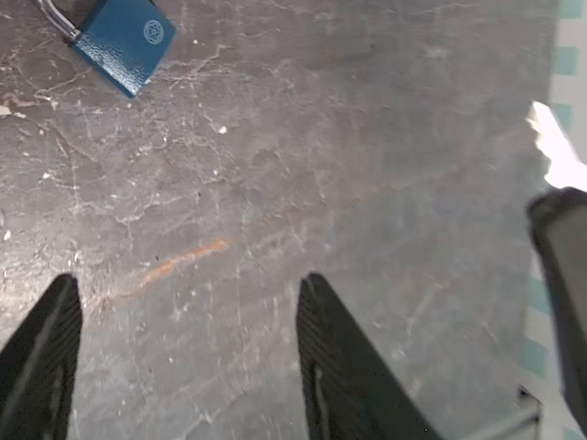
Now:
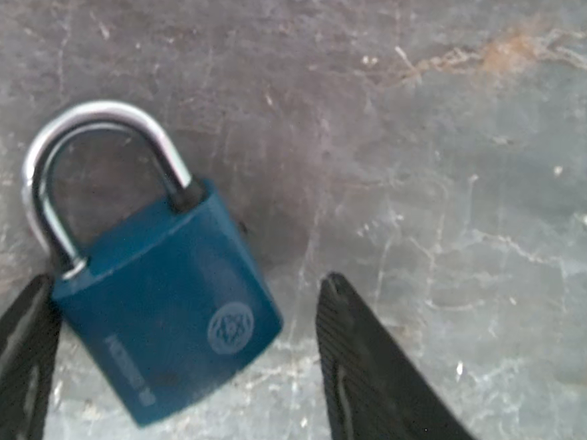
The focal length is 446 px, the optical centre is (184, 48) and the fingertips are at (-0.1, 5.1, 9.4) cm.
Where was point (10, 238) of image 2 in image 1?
[41, 19]
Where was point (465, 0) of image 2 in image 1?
out of view
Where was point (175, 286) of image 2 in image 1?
[127, 15]
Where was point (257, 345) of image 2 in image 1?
[167, 39]
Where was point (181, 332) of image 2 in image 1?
[133, 39]
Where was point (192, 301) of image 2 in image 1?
[133, 23]
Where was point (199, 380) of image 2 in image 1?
[147, 60]
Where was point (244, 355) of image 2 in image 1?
[163, 44]
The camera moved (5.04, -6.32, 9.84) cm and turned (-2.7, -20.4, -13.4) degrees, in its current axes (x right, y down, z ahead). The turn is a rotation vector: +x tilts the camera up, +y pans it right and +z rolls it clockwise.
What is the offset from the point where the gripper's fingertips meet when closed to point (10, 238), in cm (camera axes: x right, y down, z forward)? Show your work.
Match in image 1: (41, 19)
Lens distortion: small
With the camera's turn undone = (41, 19) rotated by (2.7, 20.4, 13.4) degrees = (215, -13)
Parallax in y = -13 − 238 = -251 px
Pixels from centre = -13 − 48 = -61 px
Depth = (focal length × move down − pixels from centre × move ahead) ÷ parallax = (446 × (-6.32) − (-61) × 9.84) ÷ (-251) = (-2818.72 − (-600.24)) ÷ (-251) = -2218.48 ÷ (-251) = 8.8 cm
Right of the camera ≈ -3.5 cm
Down from the camera ≈ 3.5 cm
Offset = (right, down, depth) − fingertips = (-3.5, 3.5, 8.8) − (-0.1, 5.1, 9.4) = (-3.4, -1.6, -0.6) cm
Between the fingers? maybe
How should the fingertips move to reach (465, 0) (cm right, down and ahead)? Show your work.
Match in image 1: out of view, so can't triangulate
Depth ≈ 10.6 cm
Right of the camera = (x − centre x) × depth ÷ focal length = (465 − 184) × 10.6 ÷ 446 = 6.7 cm
Down from the camera = (y − centre y) × depth ÷ focal length = (0 − 48) × 10.6 ÷ 446 = -1.1 cm
Offset = (right, down, depth) − fingertips = (6.7, -1.1, 10.6) − (-0.1, 5.1, 9.4) = (6.8, -6.2, 1.2) cm
Between the fingers? no
